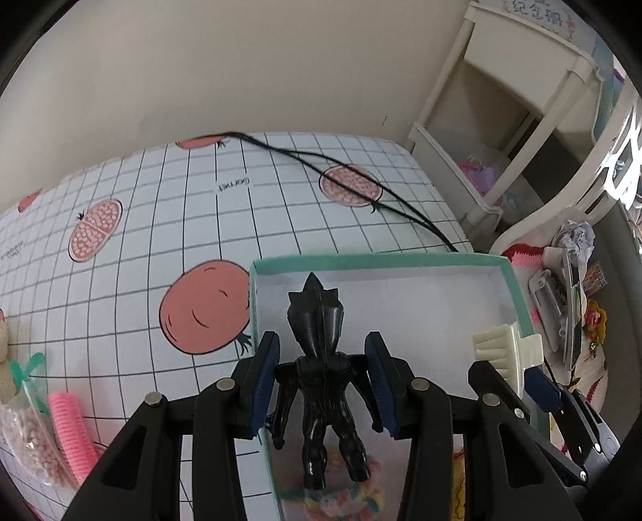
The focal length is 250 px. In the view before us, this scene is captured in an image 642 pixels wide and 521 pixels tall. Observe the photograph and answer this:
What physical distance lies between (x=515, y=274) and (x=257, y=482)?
0.264 metres

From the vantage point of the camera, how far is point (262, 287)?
0.499ft

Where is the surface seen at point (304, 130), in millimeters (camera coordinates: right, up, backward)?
(-24, 227, -340)

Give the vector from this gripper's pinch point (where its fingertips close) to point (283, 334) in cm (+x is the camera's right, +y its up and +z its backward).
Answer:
(-2.2, -0.1, -1.5)

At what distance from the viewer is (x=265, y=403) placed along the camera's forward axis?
0.080m

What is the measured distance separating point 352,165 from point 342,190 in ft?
0.157

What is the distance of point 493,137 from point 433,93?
24.9 centimetres

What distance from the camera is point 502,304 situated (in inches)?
7.54

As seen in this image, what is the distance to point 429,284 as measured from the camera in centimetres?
18.6

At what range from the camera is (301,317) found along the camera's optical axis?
10.5cm

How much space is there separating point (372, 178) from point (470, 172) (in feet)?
0.831

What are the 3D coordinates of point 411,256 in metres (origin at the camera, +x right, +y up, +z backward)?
(0.064, 0.013, -0.165)

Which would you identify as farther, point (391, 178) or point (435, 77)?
point (435, 77)

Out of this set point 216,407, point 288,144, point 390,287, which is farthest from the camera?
point 288,144

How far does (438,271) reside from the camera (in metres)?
0.186

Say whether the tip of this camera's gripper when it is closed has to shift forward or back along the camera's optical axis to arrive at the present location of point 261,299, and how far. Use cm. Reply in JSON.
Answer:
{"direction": "forward", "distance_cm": 1.9}

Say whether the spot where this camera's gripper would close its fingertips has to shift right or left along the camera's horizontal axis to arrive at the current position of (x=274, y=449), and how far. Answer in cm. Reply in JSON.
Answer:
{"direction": "left", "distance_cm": 2.6}

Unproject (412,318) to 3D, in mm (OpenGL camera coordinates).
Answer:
(67, -31, -169)

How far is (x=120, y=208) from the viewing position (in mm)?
166

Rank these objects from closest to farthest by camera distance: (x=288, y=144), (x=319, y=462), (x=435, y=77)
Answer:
(x=319, y=462), (x=288, y=144), (x=435, y=77)

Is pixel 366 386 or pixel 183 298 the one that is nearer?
pixel 366 386

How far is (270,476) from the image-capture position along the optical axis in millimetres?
92

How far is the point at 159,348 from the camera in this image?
0.127 metres

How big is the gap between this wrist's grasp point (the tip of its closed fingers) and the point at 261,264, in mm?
54

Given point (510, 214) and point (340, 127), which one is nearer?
point (340, 127)

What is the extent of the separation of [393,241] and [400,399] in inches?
6.21

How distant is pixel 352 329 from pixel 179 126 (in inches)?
13.75
